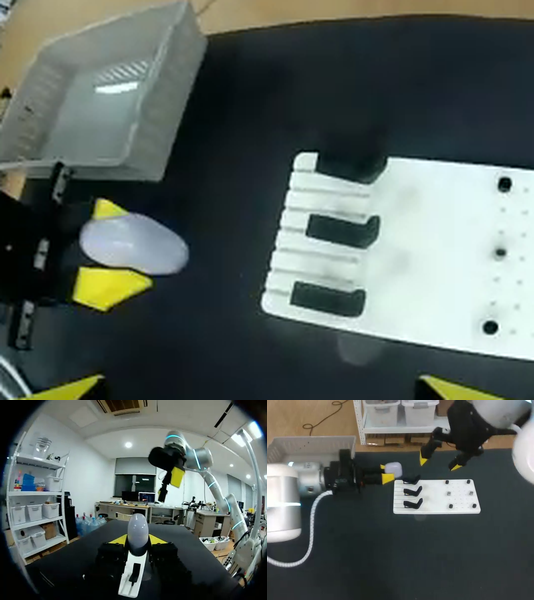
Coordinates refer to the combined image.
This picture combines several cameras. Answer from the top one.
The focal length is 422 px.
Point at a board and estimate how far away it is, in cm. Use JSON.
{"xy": [461, 272], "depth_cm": 31.5}
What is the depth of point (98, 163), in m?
0.424
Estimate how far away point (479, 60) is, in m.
0.363
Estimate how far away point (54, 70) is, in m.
0.611
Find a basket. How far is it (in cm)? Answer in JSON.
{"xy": [96, 94], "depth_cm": 59.1}
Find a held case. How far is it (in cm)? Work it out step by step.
Location: (137, 242)
Edges: (129, 267), (140, 215)
Size in pixels = sqrt((140 - 129)**2 + (267 - 215)**2) = 53 px
True size ~ 2.7 cm
Distance from the camera = focal length * true size / size in pixels = 422 * 2.7 / 53 = 21.5 cm
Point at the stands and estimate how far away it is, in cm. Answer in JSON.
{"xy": [340, 230], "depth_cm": 34.6}
